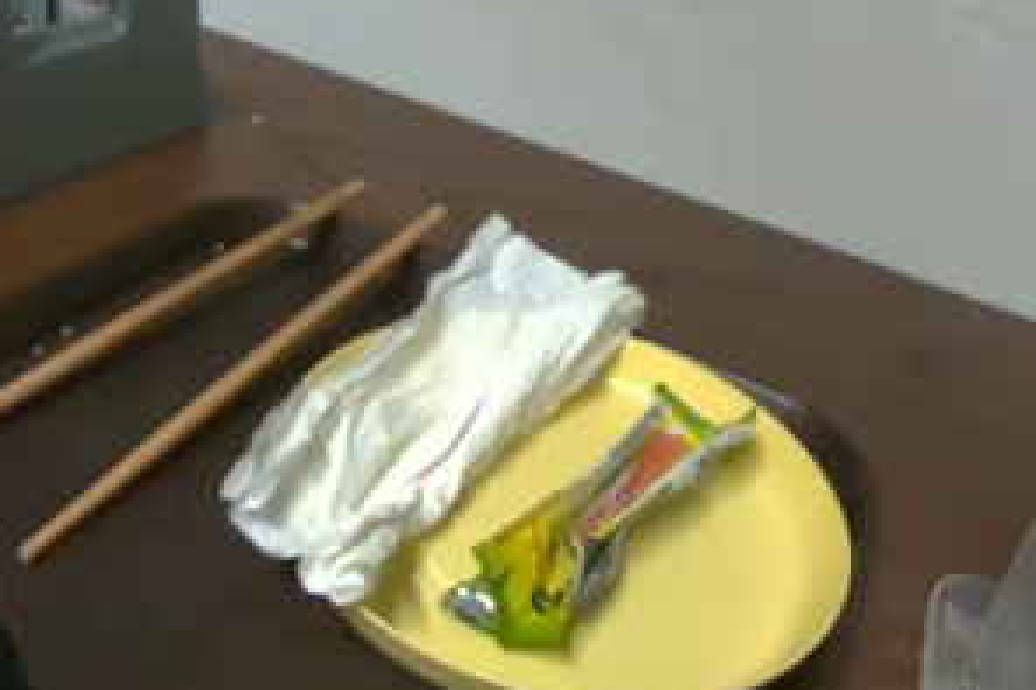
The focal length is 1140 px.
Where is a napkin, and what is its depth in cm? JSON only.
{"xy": [383, 436], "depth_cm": 35.5}
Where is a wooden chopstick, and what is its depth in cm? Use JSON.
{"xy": [211, 274], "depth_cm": 43.0}
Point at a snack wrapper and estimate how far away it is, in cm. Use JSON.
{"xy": [554, 555], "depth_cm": 33.7}
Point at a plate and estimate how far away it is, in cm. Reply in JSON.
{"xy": [722, 604], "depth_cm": 35.0}
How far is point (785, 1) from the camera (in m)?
0.578
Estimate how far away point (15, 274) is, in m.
0.424
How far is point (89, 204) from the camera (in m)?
0.483
